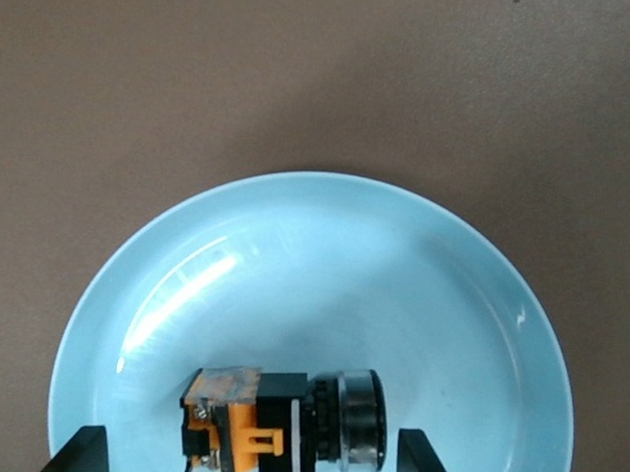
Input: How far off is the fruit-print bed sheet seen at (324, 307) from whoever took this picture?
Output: I can't spot any fruit-print bed sheet.
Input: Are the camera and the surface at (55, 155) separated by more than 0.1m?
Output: yep
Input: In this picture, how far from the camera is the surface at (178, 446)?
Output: 0.182m
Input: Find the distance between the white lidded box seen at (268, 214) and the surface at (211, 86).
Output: I don't see any white lidded box in this image.
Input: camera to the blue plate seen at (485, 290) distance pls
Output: 0.176m
